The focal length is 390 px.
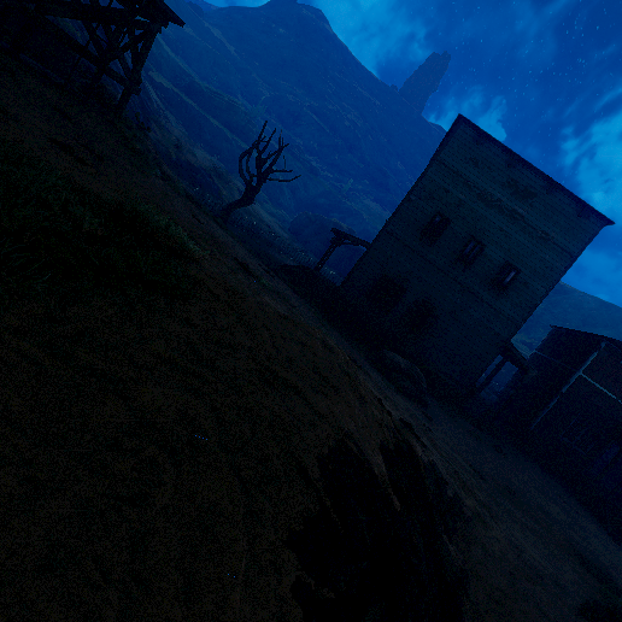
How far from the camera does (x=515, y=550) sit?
8.81 metres

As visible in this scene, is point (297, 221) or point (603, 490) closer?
point (603, 490)

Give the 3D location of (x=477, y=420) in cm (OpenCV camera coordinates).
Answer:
(821, 530, 1876)

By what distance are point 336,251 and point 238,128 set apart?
98.7 ft

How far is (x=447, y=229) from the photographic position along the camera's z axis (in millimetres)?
17779

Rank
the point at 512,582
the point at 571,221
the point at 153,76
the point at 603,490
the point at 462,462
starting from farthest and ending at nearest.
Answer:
the point at 153,76 > the point at 603,490 > the point at 571,221 > the point at 462,462 > the point at 512,582

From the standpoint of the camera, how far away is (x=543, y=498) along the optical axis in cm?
1434

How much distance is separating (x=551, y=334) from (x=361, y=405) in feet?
89.4

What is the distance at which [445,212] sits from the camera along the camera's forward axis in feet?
58.1

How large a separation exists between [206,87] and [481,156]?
53729mm

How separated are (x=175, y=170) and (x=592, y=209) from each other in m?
26.2

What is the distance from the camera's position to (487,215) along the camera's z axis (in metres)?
17.4

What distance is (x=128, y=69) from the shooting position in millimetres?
11100

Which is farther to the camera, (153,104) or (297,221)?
(297,221)

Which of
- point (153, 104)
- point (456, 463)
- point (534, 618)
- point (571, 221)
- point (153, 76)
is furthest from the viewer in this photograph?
point (153, 76)

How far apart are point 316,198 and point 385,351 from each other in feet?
217

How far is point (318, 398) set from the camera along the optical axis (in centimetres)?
292

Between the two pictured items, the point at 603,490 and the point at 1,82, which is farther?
the point at 603,490

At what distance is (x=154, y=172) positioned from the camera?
475 inches

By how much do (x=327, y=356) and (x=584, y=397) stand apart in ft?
68.0

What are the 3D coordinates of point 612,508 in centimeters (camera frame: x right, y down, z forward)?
(1360, 882, 1711)

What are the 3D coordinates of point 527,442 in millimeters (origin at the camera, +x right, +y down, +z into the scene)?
(11370, 6872, 20008)

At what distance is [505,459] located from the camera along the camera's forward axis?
16.0m
